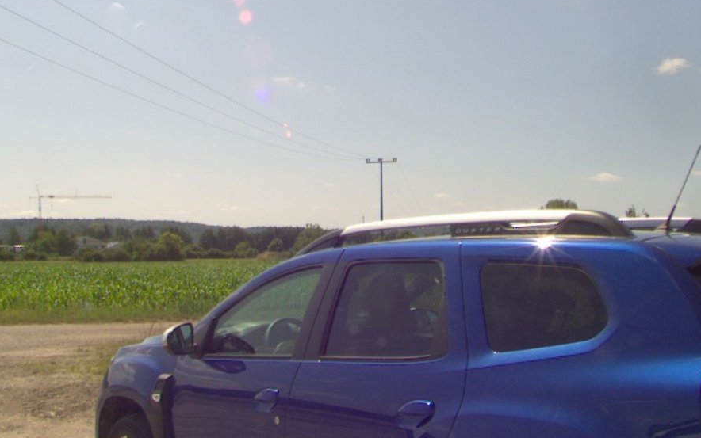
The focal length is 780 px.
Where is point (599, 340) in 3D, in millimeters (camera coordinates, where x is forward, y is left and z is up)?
(2382, -761, -361)

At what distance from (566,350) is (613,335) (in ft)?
0.54

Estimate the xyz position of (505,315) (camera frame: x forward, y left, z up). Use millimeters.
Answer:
(2822, -561, -339)

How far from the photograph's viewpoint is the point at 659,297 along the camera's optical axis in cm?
234

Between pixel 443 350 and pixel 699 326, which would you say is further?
pixel 443 350

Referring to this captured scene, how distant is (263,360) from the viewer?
11.7 feet

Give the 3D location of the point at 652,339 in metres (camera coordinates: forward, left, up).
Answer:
(2.31, -0.89, -0.34)

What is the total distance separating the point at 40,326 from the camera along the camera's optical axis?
631 inches

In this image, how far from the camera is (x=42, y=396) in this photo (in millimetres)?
8514

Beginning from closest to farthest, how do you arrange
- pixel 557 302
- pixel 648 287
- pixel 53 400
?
pixel 648 287, pixel 557 302, pixel 53 400

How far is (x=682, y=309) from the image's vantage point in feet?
7.52

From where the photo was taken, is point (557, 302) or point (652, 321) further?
point (557, 302)

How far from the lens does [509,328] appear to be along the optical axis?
2597 millimetres

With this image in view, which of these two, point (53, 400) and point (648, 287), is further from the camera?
point (53, 400)

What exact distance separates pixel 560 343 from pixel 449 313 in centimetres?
55

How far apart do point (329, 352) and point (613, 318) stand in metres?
1.32

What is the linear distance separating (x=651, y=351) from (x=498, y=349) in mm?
586

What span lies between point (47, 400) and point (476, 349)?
22.4ft

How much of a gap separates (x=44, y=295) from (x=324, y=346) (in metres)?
19.3

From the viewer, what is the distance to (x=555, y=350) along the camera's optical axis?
2.52 metres

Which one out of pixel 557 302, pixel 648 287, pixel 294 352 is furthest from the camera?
pixel 294 352

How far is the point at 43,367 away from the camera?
10561 millimetres

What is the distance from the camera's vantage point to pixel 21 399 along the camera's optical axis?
325 inches
